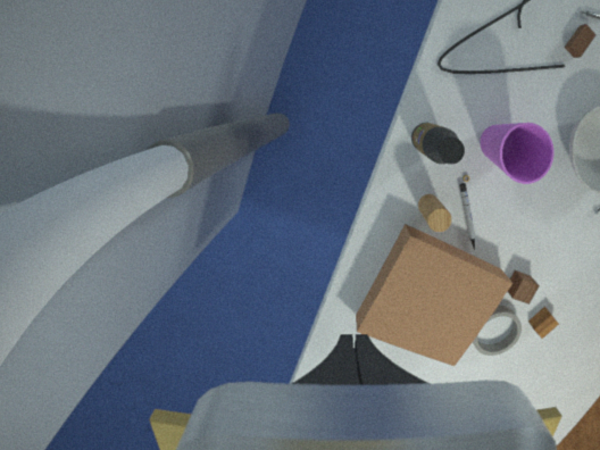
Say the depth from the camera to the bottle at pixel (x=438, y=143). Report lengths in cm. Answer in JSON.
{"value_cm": 38.4}
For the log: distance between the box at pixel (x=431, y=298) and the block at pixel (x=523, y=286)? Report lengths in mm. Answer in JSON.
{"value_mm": 159}
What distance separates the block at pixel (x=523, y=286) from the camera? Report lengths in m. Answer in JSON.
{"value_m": 0.522}
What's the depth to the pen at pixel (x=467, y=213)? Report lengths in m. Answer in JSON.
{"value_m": 0.524}
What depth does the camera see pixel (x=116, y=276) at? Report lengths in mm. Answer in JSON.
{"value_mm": 603}
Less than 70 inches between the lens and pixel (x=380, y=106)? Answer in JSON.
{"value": true}
